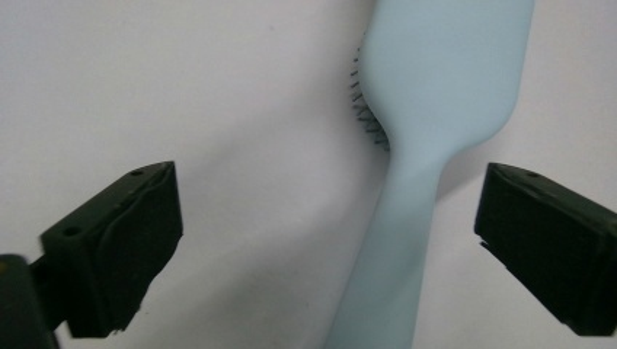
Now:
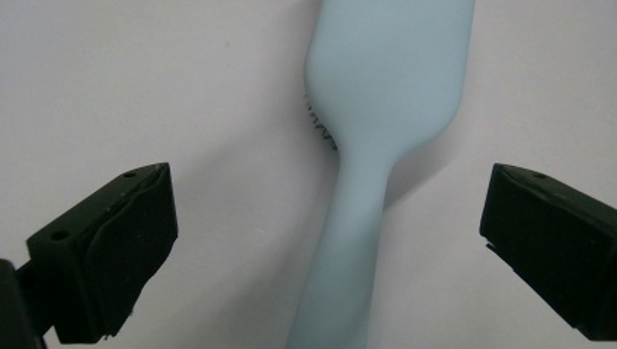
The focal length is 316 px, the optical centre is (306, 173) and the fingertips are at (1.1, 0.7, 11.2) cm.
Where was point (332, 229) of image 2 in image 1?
[381, 222]
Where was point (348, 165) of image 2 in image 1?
[401, 159]
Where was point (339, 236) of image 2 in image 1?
[388, 230]
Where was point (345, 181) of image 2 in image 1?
[398, 175]
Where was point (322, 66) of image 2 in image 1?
[379, 57]
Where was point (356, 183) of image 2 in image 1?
[410, 178]
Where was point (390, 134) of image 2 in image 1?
[447, 131]
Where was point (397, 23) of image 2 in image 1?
[459, 20]
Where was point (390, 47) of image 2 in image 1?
[451, 43]
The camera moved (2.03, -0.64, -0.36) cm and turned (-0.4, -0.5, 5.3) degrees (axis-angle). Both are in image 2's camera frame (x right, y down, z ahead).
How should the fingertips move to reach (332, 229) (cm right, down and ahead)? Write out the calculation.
In image 1: (381, 222)
Lens distortion: small
Corrected for the turn = (381, 222) rotated by (0.4, 0.5, -5.3) degrees = (388, 213)
Disparity in x = 388 - 332 = 56 px
Pixels from centre = 388 - 306 = 82 px
Depth = (focal length × move right - pixels from centre × move ahead) / disparity = (316 × 2.03 - 82 × (-0.36)) / 56 = (641.48 - (-29.52)) / 56 = 671 / 56 = 12.0 cm
Right of the camera = (x - centre x) × depth / focal length = (332 - 306) × 12.0 / 316 = 1.0 cm
Down from the camera = (y - centre y) × depth / focal length = (229 - 173) × 12.0 / 316 = 2.1 cm
Offset = (right, down, depth) - fingertips = (1.0, 2.1, 12.0) - (1.1, 0.7, 11.2) = (-0.1, 1.4, 0.8) cm
Would the fingertips close on that exact spot? maybe
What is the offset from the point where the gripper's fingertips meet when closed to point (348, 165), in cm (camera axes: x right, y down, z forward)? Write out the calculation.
In image 1: (401, 159)
Lens distortion: small
Corrected for the turn = (401, 159) rotated by (0.4, 0.5, -5.3) degrees = (402, 148)
Disparity in x = 402 - 348 = 54 px
Pixels from centre = 402 - 306 = 96 px
Depth = (focal length × move right - pixels from centre × move ahead) / disparity = (316 × 2.03 - 96 × (-0.36)) / 54 = (641.48 - (-34.56)) / 54 = 676.04 / 54 = 12.5 cm
Right of the camera = (x - centre x) × depth / focal length = (348 - 306) × 12.5 / 316 = 1.7 cm
Down from the camera = (y - centre y) × depth / focal length = (165 - 173) × 12.5 / 316 = -0.3 cm
Offset = (right, down, depth) - fingertips = (1.7, -0.3, 12.5) - (1.1, 0.7, 11.2) = (0.6, -1.0, 1.3) cm
Would the fingertips close on that exact spot? no
